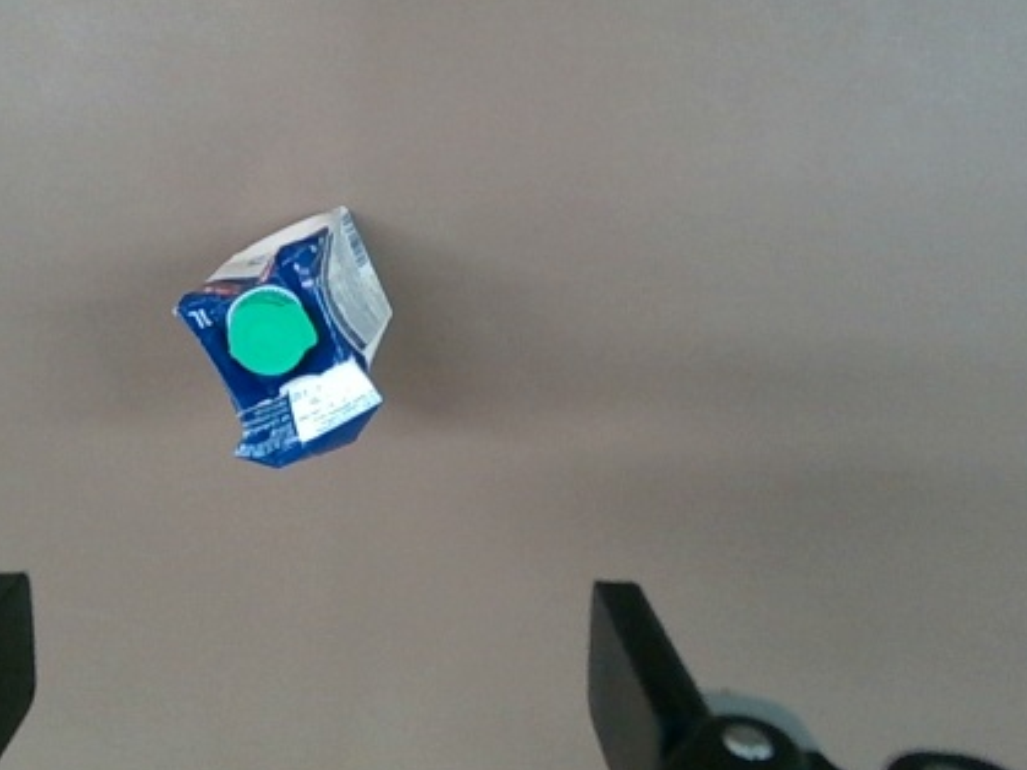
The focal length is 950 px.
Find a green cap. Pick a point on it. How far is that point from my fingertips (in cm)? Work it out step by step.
Where the fingertips would meet: pixel (321, 604), depth ~ 16.4 cm
Green cap: pixel (270, 334), depth ~ 39.0 cm
Forward = object depth - fingertip depth = 39.0 - 16.4 = 22.6 cm
Right of the fingertips ~ -3.5 cm
Down from the fingertips ~ -2.9 cm
Straight-line distance = sqrt(forward**2 + right**2 + down**2) = sqrt(22.6**2 + (-3.5)**2 + (-2.9)**2) = 23.1 cm
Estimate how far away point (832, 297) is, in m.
0.559
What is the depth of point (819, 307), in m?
0.560
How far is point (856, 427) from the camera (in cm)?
56.9
